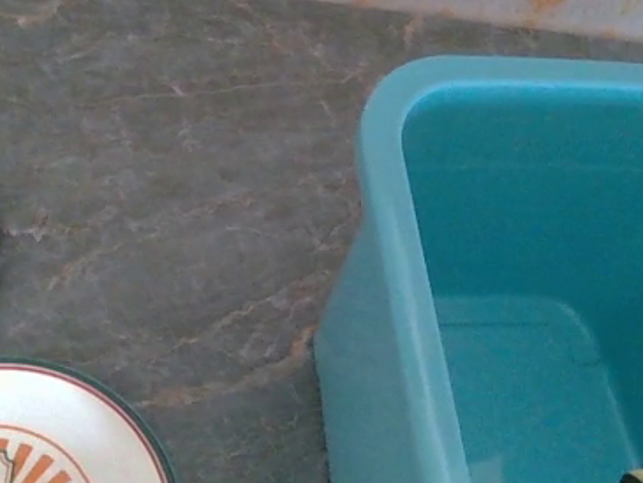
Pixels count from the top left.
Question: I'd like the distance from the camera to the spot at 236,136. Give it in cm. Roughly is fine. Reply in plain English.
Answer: In this image, the depth of the spot at 236,136 is roughly 45 cm.

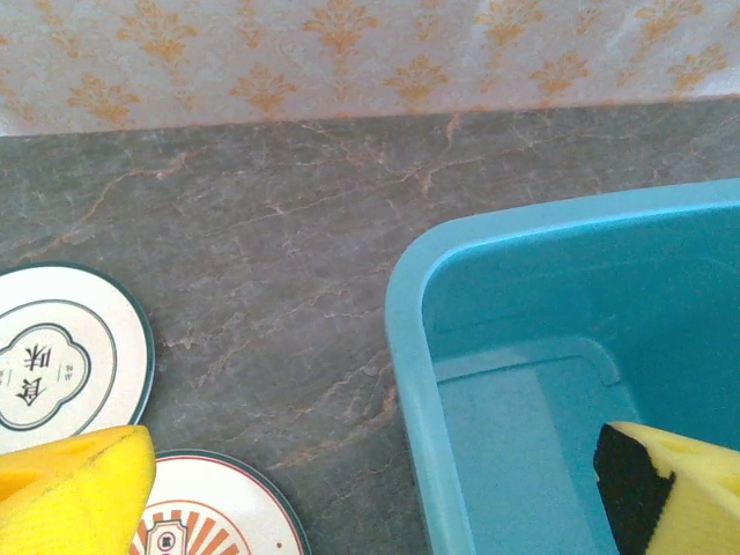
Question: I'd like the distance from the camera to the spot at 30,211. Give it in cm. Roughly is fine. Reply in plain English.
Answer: In this image, the depth of the spot at 30,211 is roughly 39 cm.

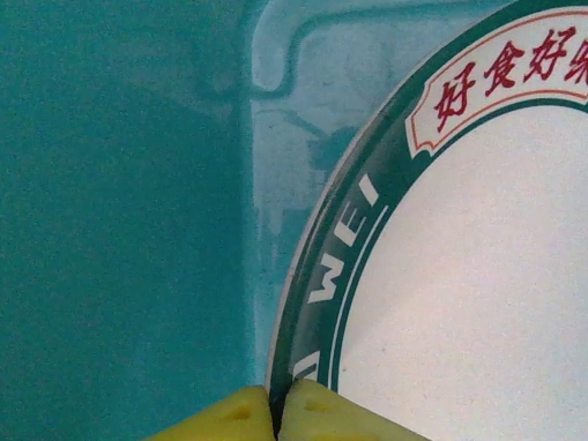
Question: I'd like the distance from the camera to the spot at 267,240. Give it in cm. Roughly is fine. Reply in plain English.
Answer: In this image, the depth of the spot at 267,240 is roughly 18 cm.

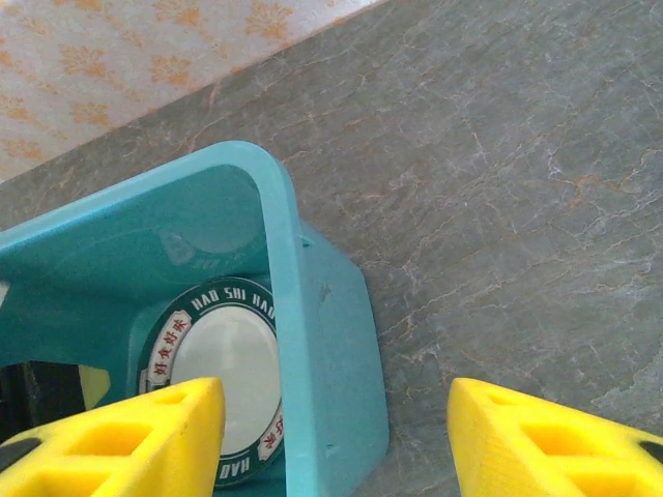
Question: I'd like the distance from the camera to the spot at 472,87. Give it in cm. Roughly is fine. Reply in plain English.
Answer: In this image, the depth of the spot at 472,87 is roughly 37 cm.

